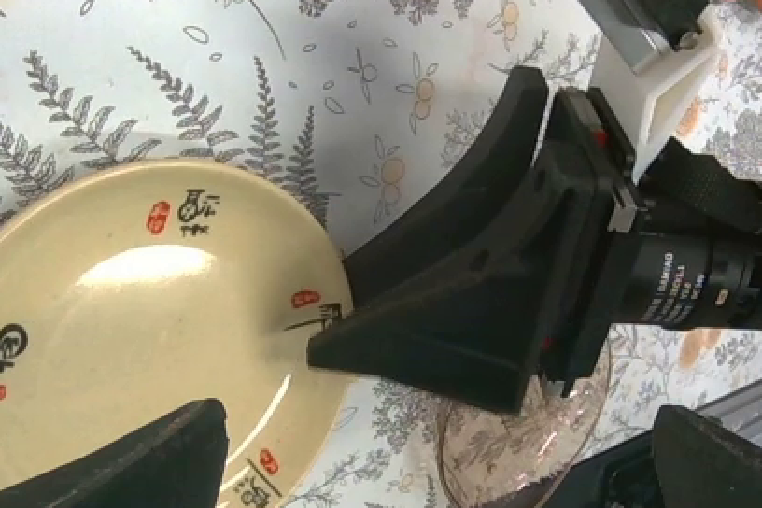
Is the fingertip distance to the cream plate at pixel (163,284) shorter than 9.1 cm? Yes or no? No.
